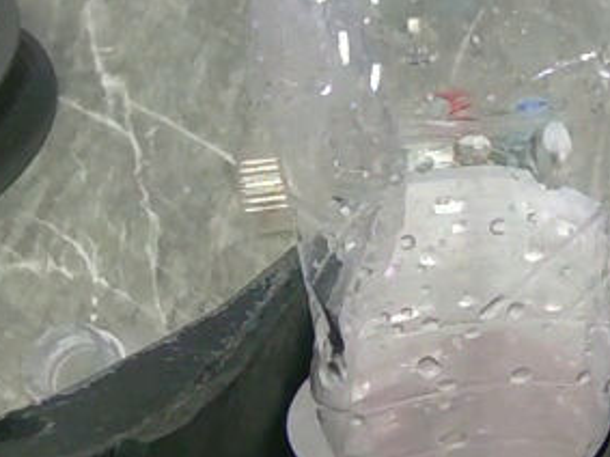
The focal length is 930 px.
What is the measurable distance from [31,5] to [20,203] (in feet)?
0.572

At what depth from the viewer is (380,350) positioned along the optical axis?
89mm

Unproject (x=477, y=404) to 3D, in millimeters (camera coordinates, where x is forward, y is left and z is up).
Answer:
(89, -17, -17)

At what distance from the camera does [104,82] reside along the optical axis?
0.670 metres

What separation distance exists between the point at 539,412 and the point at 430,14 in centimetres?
4.0

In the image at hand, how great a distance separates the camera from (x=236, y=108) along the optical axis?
641 millimetres

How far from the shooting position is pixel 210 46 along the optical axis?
2.212 ft

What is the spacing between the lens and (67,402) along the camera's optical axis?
92 millimetres

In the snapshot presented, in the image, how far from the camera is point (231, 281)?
1.878 ft

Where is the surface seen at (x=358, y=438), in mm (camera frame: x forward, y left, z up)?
(91, -6, -20)

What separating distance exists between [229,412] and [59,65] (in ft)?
2.059

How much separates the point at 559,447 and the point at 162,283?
1.637 feet

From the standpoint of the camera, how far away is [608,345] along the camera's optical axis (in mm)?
95

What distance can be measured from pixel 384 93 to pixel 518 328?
2.6 cm

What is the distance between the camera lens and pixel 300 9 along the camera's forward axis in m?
0.082

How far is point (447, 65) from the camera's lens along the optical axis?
82 millimetres

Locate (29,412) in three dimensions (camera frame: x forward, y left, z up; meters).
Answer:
(0.090, 0.023, -0.016)

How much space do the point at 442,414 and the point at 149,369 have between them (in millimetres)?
30
